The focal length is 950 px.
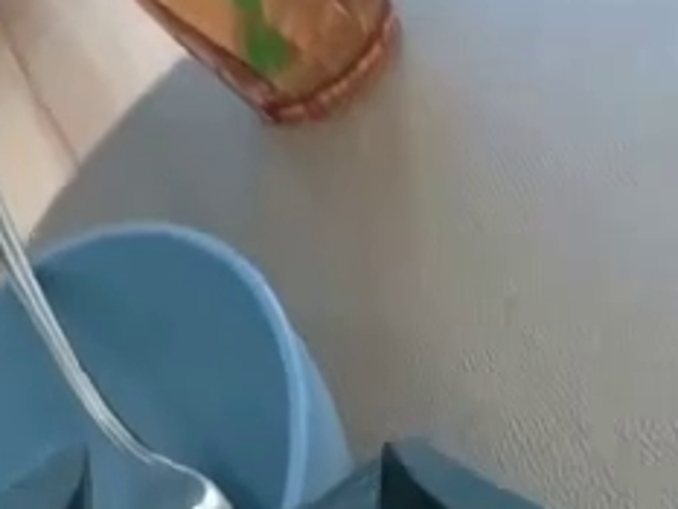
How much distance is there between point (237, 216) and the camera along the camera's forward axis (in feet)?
1.115

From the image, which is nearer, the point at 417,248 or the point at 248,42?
the point at 417,248

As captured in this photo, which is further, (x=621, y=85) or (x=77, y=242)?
(x=621, y=85)

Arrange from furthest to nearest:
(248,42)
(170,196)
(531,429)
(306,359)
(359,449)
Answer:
(170,196) → (248,42) → (359,449) → (531,429) → (306,359)

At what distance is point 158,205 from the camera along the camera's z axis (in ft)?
1.204

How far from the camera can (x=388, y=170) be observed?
12.40 inches

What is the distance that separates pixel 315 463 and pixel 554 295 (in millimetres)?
101

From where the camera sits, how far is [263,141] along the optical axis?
0.356m

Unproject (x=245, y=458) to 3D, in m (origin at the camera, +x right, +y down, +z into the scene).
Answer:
(-0.025, 0.055, 0.251)

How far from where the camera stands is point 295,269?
1.022ft

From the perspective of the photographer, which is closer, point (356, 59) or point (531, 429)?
point (531, 429)

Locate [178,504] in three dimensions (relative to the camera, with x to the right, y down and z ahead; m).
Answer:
(-0.043, 0.068, 0.250)

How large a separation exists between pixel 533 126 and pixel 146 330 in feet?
0.421

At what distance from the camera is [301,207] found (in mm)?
325

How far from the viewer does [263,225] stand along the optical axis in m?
0.331

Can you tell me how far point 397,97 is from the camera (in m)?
0.332

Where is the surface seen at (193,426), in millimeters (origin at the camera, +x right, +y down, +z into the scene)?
(-41, 48, 263)

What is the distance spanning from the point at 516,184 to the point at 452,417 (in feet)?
0.239

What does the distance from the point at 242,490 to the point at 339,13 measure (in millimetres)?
160

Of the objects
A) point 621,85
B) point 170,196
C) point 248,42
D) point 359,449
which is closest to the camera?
point 359,449

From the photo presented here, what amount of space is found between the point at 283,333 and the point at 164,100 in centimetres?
23.3

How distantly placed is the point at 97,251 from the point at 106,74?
0.213 m

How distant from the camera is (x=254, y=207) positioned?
1.106 feet
